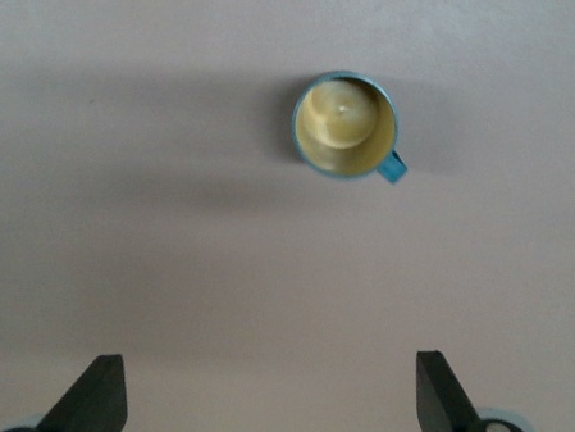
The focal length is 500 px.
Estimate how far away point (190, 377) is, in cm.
55.7
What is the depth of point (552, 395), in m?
0.546
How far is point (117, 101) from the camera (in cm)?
47.9
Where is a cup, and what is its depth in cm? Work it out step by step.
Position in the image: (343, 122)
Endpoints: (292, 119), (398, 129)
Size in pixels = √((398 − 292)² + (129 − 119)²) = 106 px
Actual size ≈ 9.7 cm
Distance from the camera = focal length × actual size ÷ size in pixels = 500 × 9.7 ÷ 106 = 45.8 cm
